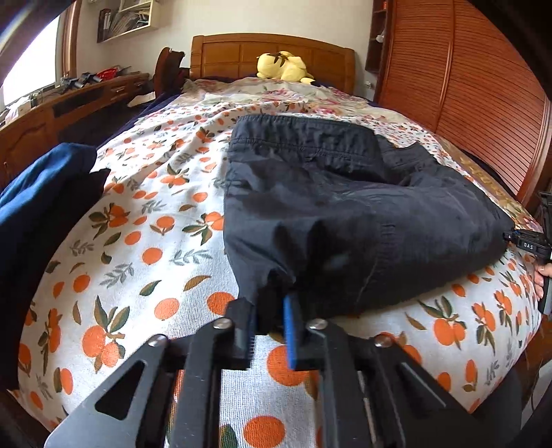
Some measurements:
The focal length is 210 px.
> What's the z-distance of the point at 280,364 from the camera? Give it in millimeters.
About 100 mm from the camera.
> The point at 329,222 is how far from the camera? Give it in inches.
4.4 in, roughly.
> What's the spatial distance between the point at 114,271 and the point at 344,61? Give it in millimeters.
Somewhere around 2051 mm.
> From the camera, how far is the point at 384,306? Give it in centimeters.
Looks like 13.2 cm.
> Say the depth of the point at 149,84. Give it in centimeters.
The camera is 113.8 cm from the point at 149,84.
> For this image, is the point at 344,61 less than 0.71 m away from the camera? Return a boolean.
False
